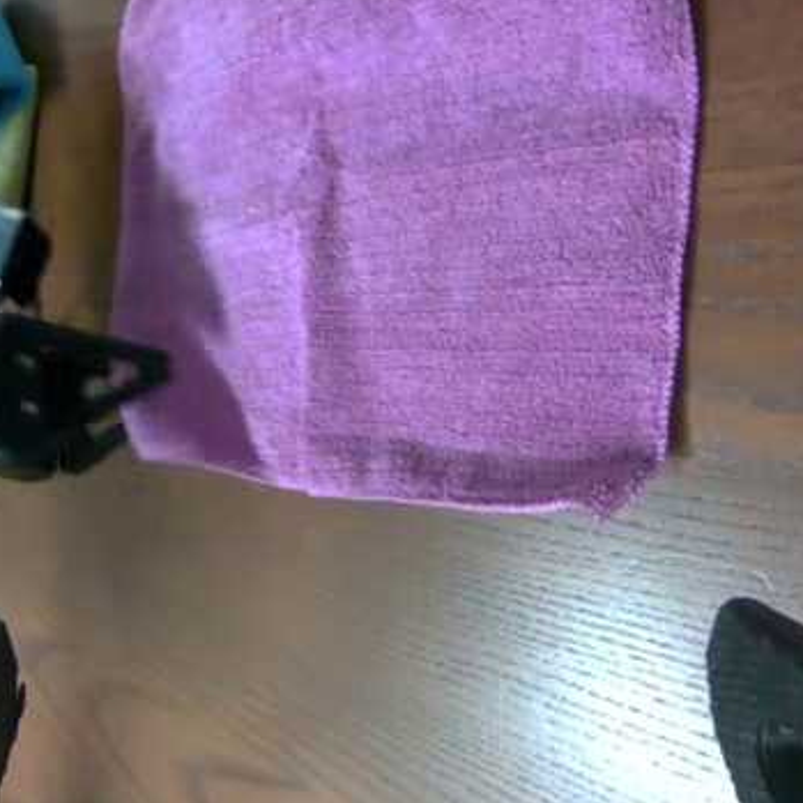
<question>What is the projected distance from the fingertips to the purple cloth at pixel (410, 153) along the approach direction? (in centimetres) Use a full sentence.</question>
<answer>Along where the gripper points, the separation between its tips and the purple cloth at pixel (410, 153) is 22.9 cm.</answer>
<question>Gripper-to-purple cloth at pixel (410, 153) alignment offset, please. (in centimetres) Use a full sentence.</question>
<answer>Depth aside, aligning with the purple cloth at pixel (410, 153) needs a move of 2.4 cm to the right and 3.6 cm up.</answer>
